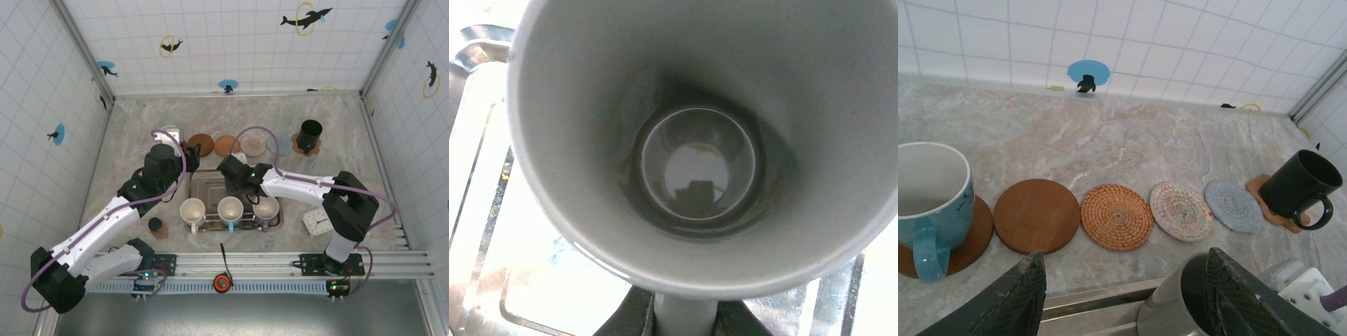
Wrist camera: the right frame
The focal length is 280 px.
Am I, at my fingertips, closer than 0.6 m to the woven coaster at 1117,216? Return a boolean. true
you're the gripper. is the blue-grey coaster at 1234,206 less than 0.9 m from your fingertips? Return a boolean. true
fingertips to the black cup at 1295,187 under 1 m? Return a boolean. true
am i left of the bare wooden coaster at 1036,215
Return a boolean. false
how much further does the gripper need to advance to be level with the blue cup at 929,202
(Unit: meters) roughly 0.17 m
